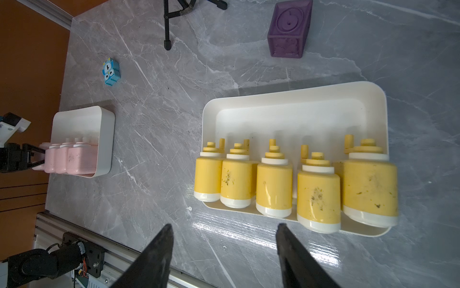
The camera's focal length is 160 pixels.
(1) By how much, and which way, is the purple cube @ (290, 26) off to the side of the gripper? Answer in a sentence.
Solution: To line the gripper up with the purple cube @ (290, 26), it needs to move 98 mm right.
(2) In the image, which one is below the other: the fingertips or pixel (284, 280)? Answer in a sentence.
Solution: In the image, pixel (284, 280) is below the fingertips.
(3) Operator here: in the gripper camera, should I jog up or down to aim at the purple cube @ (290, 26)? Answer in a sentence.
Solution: The gripper, to aim squarely at the purple cube @ (290, 26), must move in the image up.
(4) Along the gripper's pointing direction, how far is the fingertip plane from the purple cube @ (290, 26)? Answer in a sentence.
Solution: Depth-wise, along the approach, the purple cube @ (290, 26) lies in front of the fingers by 234 mm.
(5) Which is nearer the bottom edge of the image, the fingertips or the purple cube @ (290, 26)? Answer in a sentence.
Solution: The fingertips are nearer the bottom of the image than the purple cube @ (290, 26).
